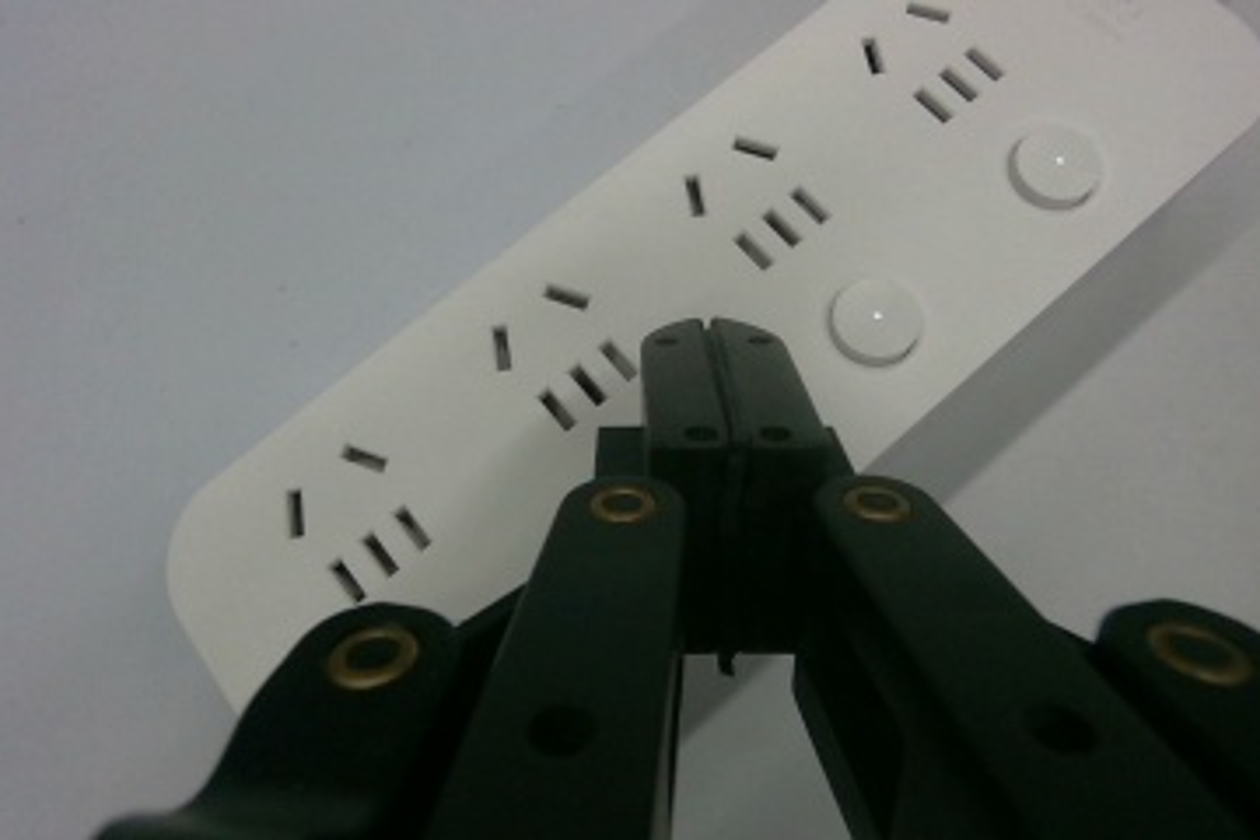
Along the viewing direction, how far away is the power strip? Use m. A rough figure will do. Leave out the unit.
0.13
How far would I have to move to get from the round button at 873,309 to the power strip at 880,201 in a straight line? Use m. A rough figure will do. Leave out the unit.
0.02
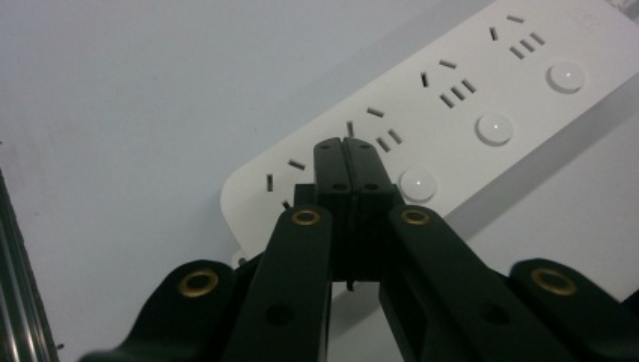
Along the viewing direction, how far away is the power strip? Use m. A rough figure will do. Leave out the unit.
0.14
